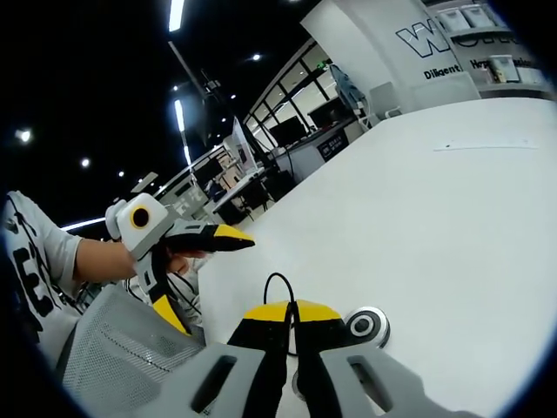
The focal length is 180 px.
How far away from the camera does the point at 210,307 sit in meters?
0.300

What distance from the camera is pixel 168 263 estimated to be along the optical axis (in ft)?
0.747

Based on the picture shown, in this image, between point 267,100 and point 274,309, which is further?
point 267,100

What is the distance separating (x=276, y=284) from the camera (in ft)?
0.871

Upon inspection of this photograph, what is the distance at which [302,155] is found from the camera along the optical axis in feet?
7.364

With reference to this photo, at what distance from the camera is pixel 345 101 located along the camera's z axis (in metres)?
2.051

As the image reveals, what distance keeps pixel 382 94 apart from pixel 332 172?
196.4 centimetres

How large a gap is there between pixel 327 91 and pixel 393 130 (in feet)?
10.688

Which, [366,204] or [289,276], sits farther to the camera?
[366,204]

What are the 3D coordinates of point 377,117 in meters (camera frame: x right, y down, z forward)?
(1.154, -1.221, 1.917)

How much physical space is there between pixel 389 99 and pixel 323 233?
7.265 feet

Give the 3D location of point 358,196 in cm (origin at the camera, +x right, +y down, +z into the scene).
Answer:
(14.2, -3.4, 34.6)

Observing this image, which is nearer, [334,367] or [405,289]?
[334,367]

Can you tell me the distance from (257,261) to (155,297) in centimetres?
23.5

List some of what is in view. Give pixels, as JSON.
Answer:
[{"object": "black rubber ring", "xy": [277, 284]}]

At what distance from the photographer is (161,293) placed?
0.459ft

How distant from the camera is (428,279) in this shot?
5.06 inches

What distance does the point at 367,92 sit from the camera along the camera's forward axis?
1.794 meters
